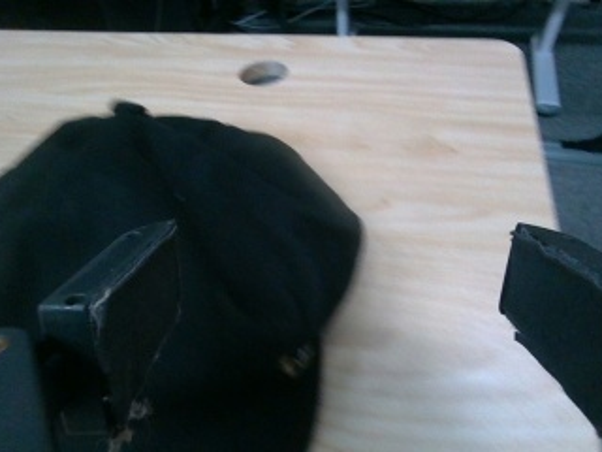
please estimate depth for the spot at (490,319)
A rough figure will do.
Approx. 0.22 m

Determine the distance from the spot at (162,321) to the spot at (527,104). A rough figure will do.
Approx. 0.36 m

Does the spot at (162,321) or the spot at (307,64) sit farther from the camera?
The spot at (307,64)

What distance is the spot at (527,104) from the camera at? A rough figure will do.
Approx. 0.34 m

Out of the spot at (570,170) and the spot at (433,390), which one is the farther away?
The spot at (570,170)

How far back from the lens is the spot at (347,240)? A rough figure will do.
Approx. 0.20 m

